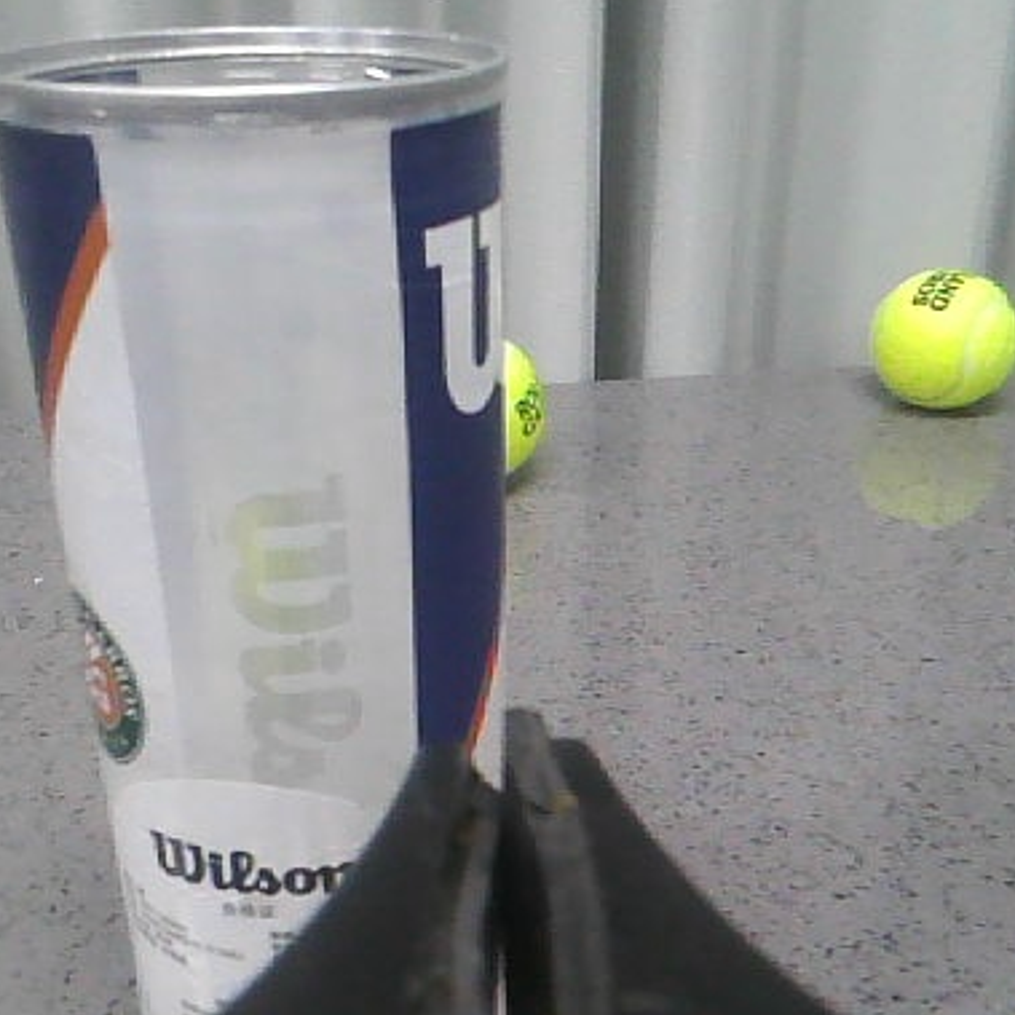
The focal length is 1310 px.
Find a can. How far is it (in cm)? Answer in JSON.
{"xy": [253, 212], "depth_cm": 16.8}
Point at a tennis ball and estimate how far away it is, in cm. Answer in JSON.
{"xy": [949, 333], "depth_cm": 60.1}
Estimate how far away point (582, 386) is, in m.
0.681
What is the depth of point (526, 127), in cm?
62.9
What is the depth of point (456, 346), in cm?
19.0
